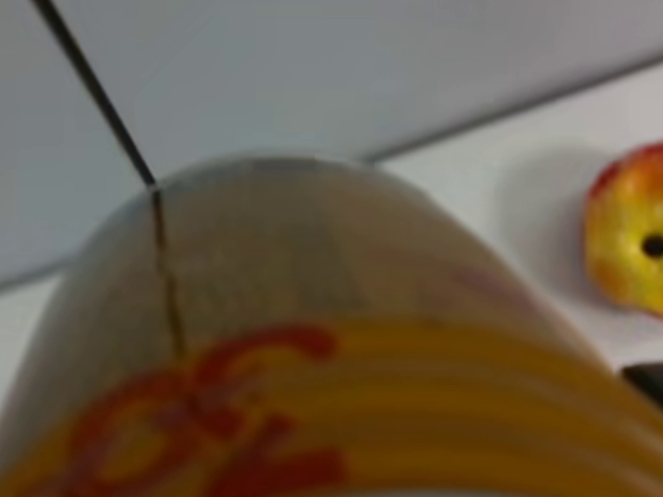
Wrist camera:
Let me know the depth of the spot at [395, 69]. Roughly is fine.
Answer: 43 cm
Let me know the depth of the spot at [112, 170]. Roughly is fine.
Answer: 42 cm
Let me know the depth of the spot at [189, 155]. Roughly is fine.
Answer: 43 cm
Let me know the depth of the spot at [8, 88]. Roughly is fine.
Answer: 35 cm
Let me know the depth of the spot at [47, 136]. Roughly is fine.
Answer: 38 cm
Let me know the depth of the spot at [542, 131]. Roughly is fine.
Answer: 48 cm
